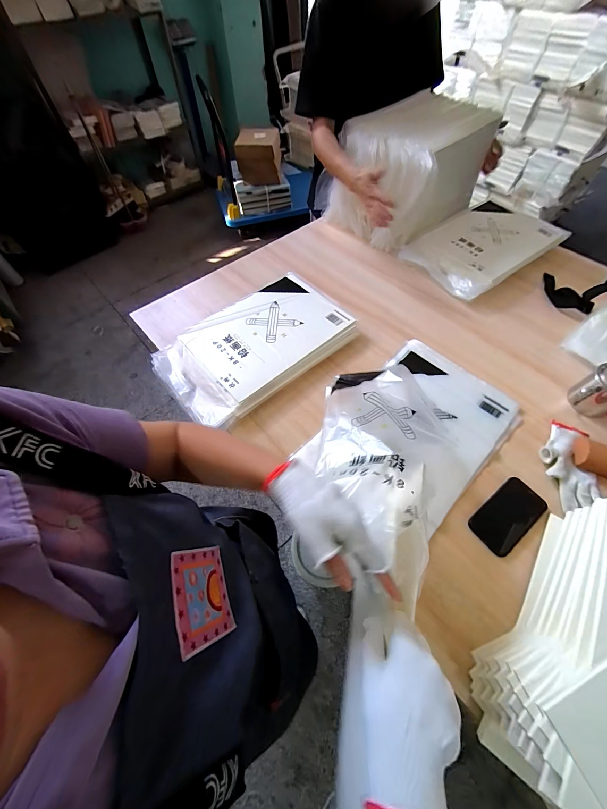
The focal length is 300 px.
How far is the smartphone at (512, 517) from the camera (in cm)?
55.7
